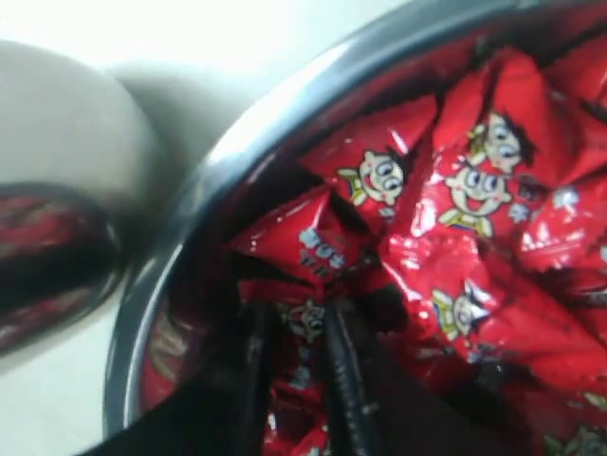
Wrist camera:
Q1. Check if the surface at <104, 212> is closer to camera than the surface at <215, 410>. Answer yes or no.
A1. no

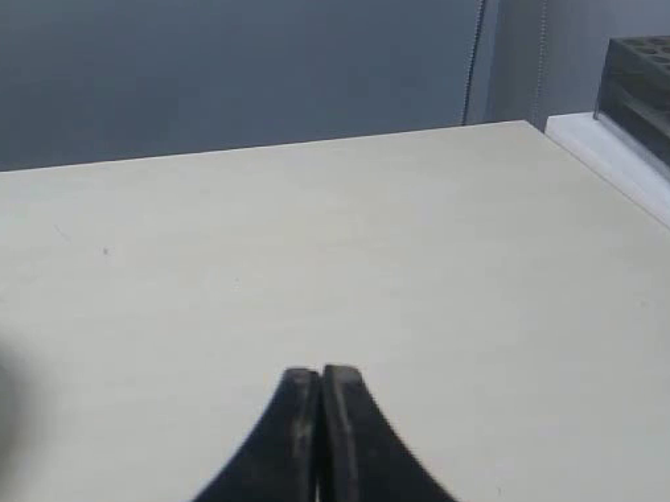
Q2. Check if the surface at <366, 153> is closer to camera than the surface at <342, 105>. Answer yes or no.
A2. yes

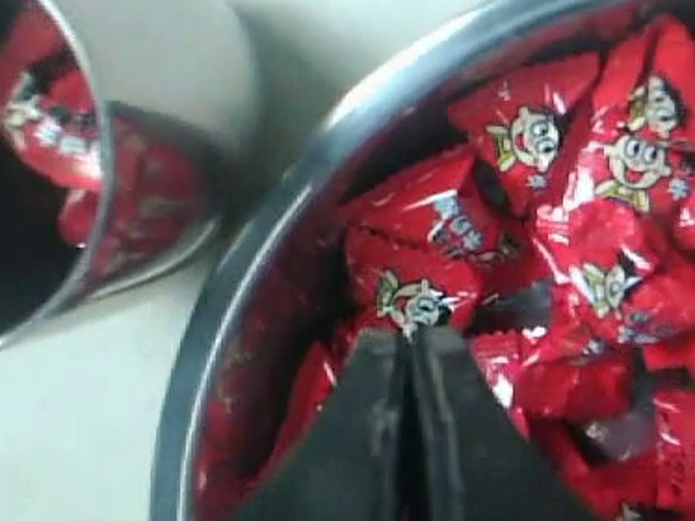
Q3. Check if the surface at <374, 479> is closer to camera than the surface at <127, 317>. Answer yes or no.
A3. yes

